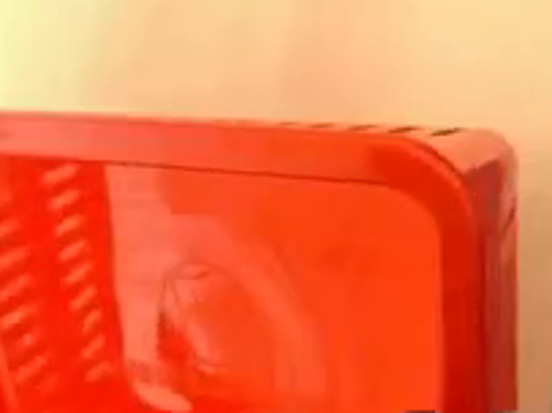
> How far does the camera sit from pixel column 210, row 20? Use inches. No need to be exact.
9
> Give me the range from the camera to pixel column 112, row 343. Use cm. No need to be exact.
20
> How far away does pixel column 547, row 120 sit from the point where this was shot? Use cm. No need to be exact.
18
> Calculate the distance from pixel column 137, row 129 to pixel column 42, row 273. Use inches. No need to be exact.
5
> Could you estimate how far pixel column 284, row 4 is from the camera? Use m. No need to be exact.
0.22
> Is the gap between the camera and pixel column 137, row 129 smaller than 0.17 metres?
yes
